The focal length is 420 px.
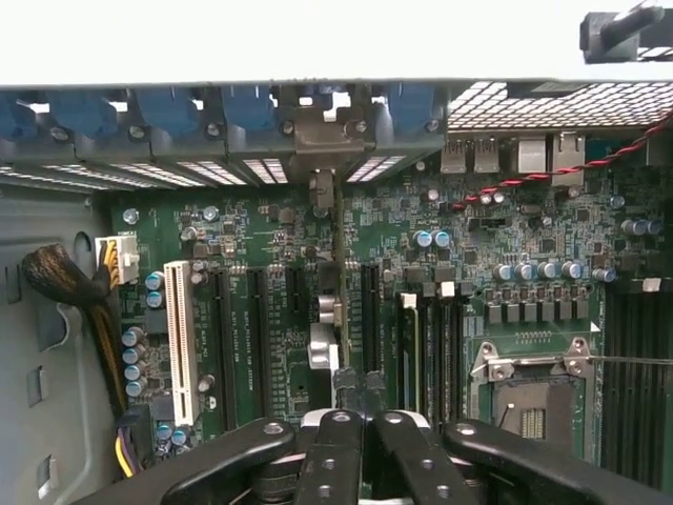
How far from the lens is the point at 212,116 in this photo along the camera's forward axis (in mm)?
111

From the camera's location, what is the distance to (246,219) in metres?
0.224

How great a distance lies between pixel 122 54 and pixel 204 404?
0.199 meters

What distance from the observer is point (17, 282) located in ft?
0.514

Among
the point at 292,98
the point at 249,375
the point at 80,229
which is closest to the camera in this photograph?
the point at 292,98

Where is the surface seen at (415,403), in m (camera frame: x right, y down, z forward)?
(0.045, 0.081, 0.231)

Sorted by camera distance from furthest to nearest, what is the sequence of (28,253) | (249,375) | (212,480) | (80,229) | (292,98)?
(249,375) > (80,229) > (28,253) > (292,98) > (212,480)

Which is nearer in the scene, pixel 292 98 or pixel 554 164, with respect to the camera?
pixel 292 98

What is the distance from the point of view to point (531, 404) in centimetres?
24.2

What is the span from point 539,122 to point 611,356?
0.149 m

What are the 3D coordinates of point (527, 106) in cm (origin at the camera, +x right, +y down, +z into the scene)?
(7.4, -5.8, 15.8)

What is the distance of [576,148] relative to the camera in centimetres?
20.3

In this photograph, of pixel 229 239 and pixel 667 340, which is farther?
pixel 667 340

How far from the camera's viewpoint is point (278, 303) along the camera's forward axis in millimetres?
228

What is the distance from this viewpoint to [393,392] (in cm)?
23.5

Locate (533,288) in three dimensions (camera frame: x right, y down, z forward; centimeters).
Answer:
(11.4, 1.8, 23.8)

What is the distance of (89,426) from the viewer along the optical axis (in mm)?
203

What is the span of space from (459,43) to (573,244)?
20.1cm

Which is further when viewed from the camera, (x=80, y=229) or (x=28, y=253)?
(x=80, y=229)

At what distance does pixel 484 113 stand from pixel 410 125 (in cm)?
6.8

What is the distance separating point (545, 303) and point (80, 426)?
0.250 m

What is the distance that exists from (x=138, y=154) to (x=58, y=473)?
15.2 cm

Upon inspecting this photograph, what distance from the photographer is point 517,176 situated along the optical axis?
212mm
